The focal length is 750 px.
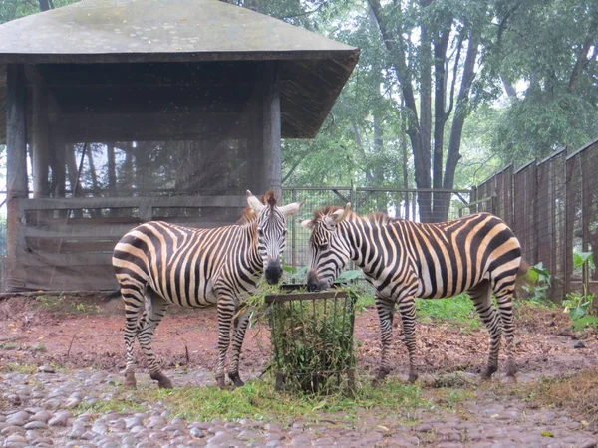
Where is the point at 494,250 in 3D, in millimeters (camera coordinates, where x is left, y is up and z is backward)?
(-1989, -268, -7637)

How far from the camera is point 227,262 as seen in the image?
23.3 feet

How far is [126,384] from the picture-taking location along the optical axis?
23.0 feet

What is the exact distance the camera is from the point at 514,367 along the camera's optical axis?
721 centimetres

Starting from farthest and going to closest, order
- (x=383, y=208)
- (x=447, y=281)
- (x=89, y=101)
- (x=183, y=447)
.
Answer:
(x=383, y=208)
(x=89, y=101)
(x=447, y=281)
(x=183, y=447)

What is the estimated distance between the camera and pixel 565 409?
540 cm

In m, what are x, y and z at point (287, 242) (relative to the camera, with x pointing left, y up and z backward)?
(0.23, -0.37, -15.02)

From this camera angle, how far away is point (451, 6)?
69.8 ft

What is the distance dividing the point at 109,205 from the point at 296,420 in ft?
22.6

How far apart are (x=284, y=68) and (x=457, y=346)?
527 cm

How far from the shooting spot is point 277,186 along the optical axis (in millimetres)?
11242

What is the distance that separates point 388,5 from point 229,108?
1389 centimetres

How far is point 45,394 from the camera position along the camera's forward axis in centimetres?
626

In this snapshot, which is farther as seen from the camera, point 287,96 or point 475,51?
point 475,51

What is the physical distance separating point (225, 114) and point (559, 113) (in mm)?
12186

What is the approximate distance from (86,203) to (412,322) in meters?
6.10

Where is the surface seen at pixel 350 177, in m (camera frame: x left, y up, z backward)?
(-1.98, 1.79, -29.08)

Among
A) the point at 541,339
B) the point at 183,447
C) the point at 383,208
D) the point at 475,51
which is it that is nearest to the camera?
the point at 183,447

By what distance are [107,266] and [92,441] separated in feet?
22.8

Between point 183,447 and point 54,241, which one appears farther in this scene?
point 54,241

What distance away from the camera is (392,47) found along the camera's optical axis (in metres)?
24.0

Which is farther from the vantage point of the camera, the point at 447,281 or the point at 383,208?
the point at 383,208

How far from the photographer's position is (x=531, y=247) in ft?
45.3
